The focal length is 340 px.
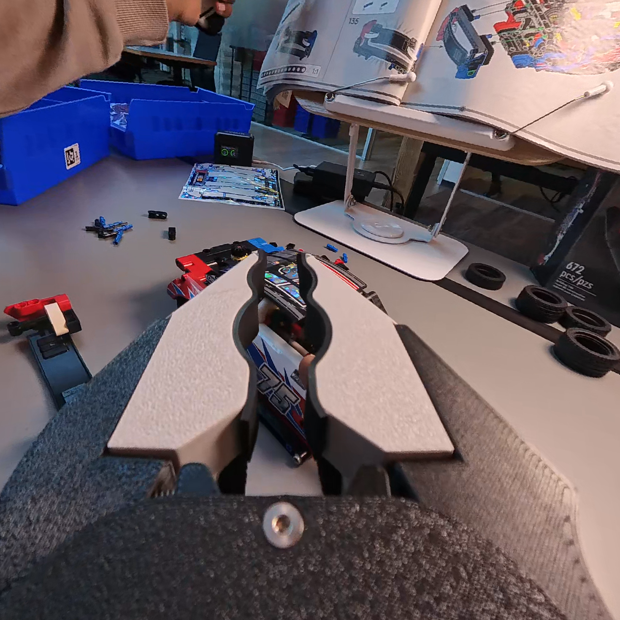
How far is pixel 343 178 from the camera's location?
0.564m

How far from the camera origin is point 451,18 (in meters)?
0.341

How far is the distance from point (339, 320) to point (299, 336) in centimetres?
13.7

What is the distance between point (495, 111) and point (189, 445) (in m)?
0.398

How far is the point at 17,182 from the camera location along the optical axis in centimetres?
36.5

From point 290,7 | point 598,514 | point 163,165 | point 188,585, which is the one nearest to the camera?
point 188,585

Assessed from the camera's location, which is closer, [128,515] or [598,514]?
[128,515]

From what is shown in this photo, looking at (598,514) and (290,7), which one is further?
(290,7)

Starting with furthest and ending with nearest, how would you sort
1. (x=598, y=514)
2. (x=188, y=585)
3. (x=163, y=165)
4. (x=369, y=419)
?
(x=163, y=165) → (x=598, y=514) → (x=369, y=419) → (x=188, y=585)

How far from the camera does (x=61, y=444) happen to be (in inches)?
2.45

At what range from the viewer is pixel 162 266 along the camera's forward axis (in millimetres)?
337

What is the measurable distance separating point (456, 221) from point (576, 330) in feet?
8.961

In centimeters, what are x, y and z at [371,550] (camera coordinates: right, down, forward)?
(0.8, 3.3, 5.0)

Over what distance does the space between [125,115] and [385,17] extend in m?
0.573

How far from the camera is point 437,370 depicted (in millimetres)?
84

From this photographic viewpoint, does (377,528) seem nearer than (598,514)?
Yes

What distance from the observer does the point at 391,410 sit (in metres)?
0.074

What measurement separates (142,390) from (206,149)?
0.730 m

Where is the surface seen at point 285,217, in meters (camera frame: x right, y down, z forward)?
(-0.039, -0.139, 0.495)

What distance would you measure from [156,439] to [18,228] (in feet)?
1.376

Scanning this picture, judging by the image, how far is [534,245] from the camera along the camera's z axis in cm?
262.5

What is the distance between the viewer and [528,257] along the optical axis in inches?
94.79

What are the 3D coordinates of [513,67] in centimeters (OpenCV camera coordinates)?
(19.1, -23.2, 32.4)
